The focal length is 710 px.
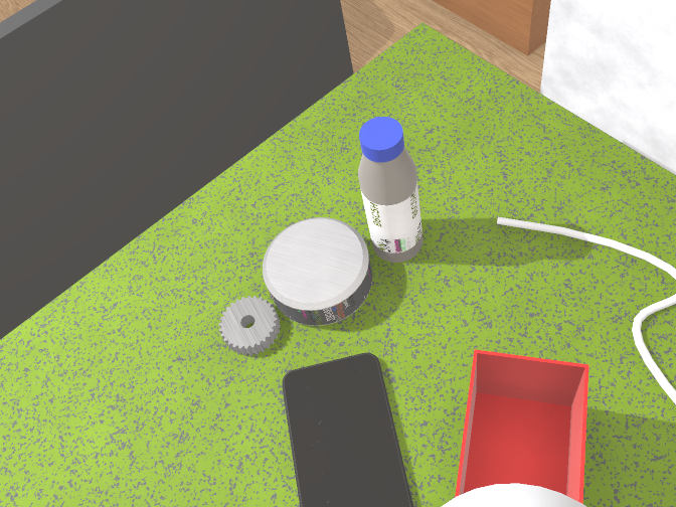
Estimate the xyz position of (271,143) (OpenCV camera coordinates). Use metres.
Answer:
(-0.063, -0.104, 0.673)

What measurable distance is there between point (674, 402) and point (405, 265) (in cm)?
22.2

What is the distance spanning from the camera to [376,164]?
0.489 metres

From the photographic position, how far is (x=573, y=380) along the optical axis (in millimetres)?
457

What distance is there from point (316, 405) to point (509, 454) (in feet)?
0.461

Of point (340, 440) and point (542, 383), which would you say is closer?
point (542, 383)

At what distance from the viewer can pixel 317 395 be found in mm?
523

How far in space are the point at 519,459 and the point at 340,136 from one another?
1.093ft

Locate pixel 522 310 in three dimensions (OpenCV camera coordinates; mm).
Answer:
(142, 44, 543)

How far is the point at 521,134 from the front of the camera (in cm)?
63.3

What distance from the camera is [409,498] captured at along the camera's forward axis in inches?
18.71

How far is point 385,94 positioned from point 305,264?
22.0cm

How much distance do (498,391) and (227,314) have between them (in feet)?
0.713

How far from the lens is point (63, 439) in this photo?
0.546m

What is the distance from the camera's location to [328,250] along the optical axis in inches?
21.93

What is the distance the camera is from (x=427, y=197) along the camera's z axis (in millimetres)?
613

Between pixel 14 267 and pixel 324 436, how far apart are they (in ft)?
1.455

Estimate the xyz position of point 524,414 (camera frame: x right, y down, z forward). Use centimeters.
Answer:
(13.2, 11.4, 49.7)

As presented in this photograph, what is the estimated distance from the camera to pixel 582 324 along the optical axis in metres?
0.529
